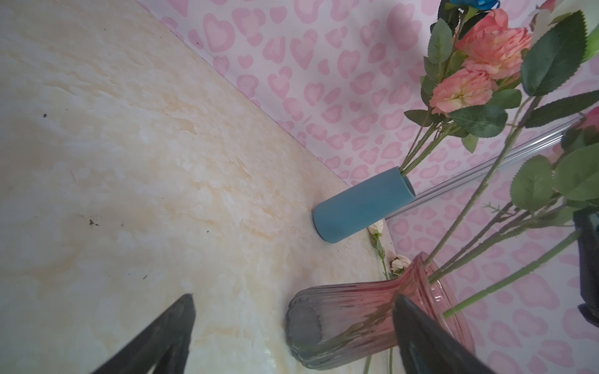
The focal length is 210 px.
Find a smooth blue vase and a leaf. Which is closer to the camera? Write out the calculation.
Smooth blue vase: pixel (344, 214), depth: about 46.0 cm
Leaf: pixel (531, 190), depth: about 21.4 cm
Depths: 21.4 < 46.0
Closer: leaf
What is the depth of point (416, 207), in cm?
91.4
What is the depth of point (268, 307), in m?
0.317
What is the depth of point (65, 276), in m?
0.185
